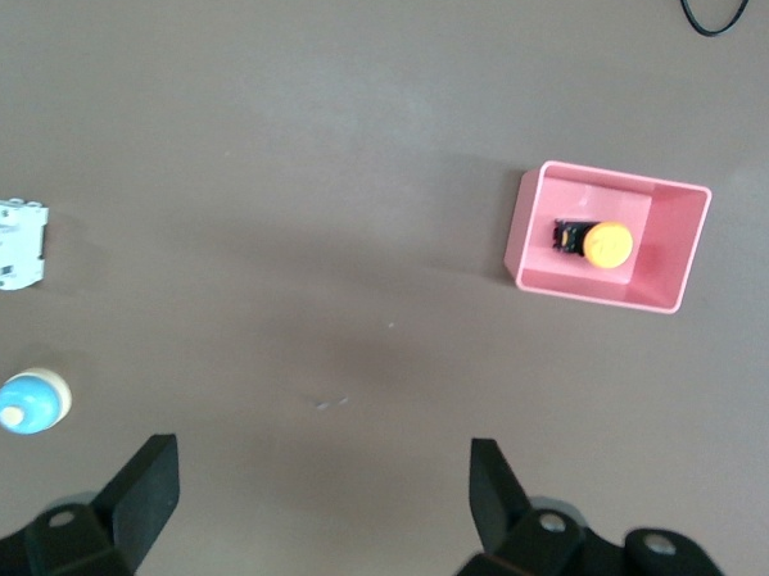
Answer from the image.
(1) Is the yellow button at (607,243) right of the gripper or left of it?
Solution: In the photo, the yellow button at (607,243) is found to the right of the gripper.
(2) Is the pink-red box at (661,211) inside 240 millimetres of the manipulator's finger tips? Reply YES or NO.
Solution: NO
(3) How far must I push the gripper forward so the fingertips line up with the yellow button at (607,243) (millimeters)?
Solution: Measured along the approach axis, the fingertips are short of the yellow button at (607,243) by 251 millimetres.
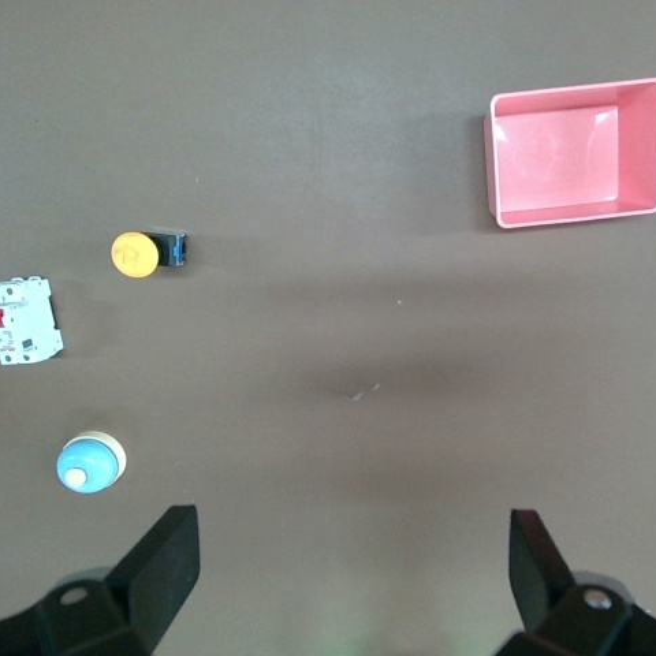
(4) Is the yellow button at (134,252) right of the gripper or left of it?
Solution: In the photo, the yellow button at (134,252) is found to the left of the gripper.
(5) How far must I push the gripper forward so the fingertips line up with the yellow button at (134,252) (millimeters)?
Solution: Measured along the approach axis, the fingertips are short of the yellow button at (134,252) by 298 millimetres.
